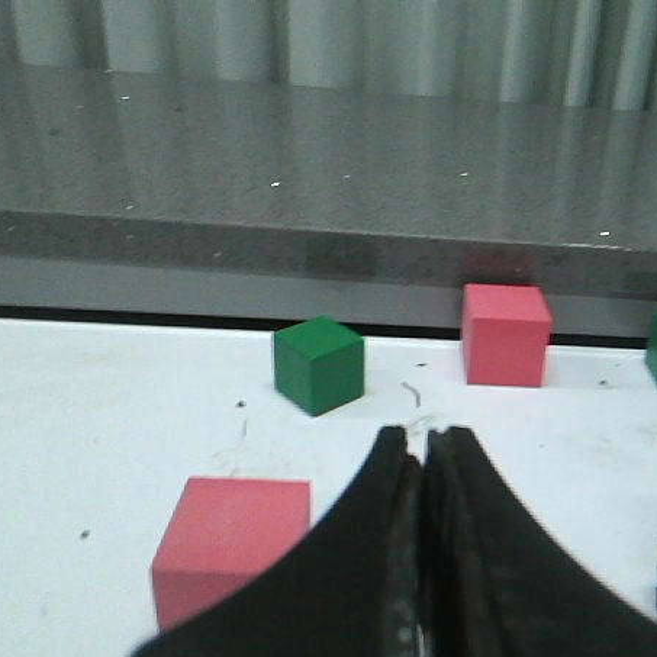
Determine whether the green cube @ <318, 351> is narrower than 10 cm. Return a boolean.
true
how far away is the green cube @ <318, 351> from the pink cube @ <508, 318>
Roughly 14.2 cm.
